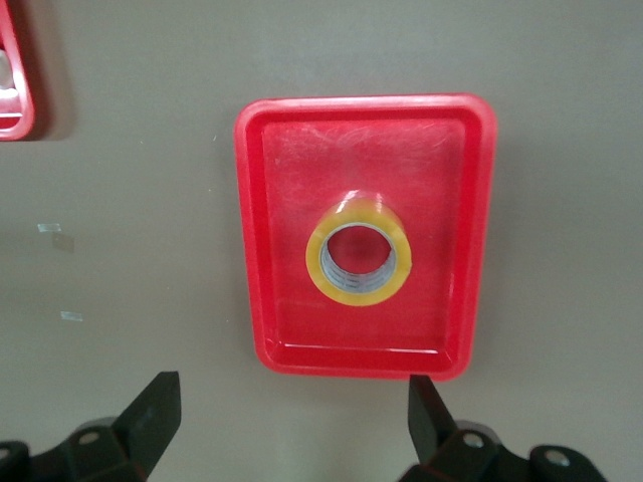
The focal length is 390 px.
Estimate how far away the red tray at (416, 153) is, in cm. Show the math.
True span ≈ 32.7 cm
Edges: (365, 97), (365, 376)
Span in pixels = 376 − 97 = 279 px
Depth = focal length × true span ÷ span in pixels = 390 × 32.7 ÷ 279 = 45.7 cm
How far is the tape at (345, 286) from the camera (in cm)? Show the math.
True span ≈ 11.5 cm
Edges: (322, 291), (396, 217)
Span in pixels = √((396 − 322)² + (291 − 217)²) = 105 px
Depth = focal length × true span ÷ span in pixels = 390 × 11.5 ÷ 105 = 42.7 cm
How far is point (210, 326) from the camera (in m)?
0.53
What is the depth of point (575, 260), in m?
0.44
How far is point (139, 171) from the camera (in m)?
0.47
